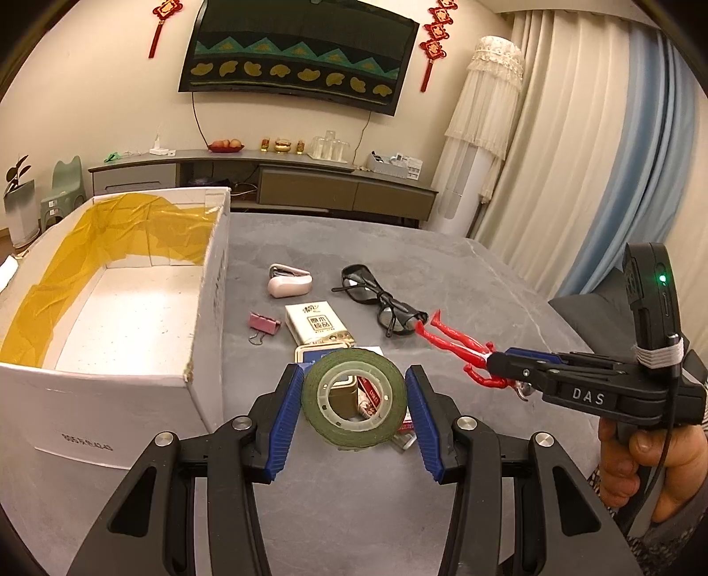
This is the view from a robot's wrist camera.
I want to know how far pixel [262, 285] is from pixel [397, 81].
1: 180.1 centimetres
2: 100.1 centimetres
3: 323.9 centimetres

1

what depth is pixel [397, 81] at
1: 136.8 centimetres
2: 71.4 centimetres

1

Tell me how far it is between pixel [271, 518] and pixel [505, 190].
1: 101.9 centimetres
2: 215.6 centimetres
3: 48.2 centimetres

2

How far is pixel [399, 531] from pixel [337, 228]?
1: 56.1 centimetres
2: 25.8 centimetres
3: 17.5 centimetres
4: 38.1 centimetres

1

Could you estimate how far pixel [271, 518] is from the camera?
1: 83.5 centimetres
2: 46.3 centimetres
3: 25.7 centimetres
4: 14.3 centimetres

4

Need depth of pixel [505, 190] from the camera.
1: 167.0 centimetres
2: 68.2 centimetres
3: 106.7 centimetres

1

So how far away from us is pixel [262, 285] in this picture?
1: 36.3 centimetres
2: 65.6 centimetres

1

